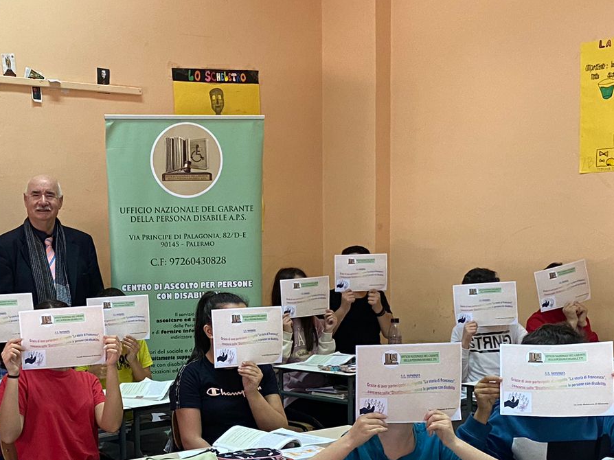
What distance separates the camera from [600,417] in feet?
10.1

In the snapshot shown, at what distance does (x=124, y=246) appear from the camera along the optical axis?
553cm

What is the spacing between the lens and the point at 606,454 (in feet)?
10.3

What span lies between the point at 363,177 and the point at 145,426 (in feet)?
9.50

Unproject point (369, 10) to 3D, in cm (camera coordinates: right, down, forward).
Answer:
(39, -141, 689)

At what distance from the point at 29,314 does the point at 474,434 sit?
1485 mm

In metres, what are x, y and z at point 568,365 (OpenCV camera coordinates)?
(0.69, 0.37, 2.83)

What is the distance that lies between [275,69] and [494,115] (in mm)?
1455

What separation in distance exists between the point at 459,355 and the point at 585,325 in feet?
10.0

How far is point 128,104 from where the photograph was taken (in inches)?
239

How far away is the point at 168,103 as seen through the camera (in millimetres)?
6296

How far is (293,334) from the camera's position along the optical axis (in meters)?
5.60

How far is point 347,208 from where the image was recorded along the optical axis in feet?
23.0

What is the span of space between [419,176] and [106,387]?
3626mm

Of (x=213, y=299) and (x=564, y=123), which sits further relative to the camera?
(x=564, y=123)

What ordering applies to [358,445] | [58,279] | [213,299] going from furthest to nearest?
[58,279] > [213,299] > [358,445]

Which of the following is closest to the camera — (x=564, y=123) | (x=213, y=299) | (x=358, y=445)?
(x=358, y=445)

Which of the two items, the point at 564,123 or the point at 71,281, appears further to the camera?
the point at 564,123

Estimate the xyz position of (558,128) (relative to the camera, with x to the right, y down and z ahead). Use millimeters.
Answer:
(1403, -563, 6132)

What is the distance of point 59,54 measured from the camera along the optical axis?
5.72m

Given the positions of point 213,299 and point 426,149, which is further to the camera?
point 426,149

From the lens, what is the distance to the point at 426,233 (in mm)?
6754

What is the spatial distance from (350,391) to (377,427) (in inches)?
92.3
